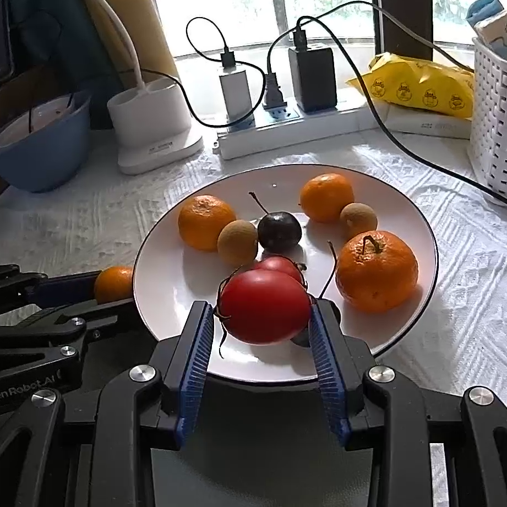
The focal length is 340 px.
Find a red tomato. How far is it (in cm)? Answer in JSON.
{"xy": [266, 306], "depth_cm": 10.9}
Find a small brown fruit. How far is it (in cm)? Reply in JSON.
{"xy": [238, 239], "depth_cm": 20.0}
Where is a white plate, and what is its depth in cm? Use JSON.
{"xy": [174, 274], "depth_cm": 21.0}
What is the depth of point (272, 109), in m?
0.356
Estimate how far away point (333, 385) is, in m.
0.078
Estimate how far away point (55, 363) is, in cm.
11.0
